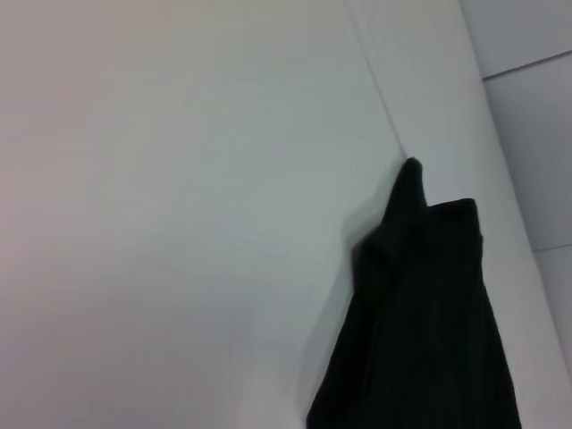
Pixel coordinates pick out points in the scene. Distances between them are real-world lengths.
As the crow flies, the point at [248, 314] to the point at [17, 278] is 8 centimeters.
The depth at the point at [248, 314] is 18 centimeters.
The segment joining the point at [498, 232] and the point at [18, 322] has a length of 69 centimeters.
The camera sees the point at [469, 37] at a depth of 88 centimeters.
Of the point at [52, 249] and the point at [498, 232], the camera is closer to the point at [52, 249].
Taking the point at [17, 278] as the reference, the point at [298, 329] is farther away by 10 centimeters.
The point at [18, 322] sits 11 centimeters from the camera.
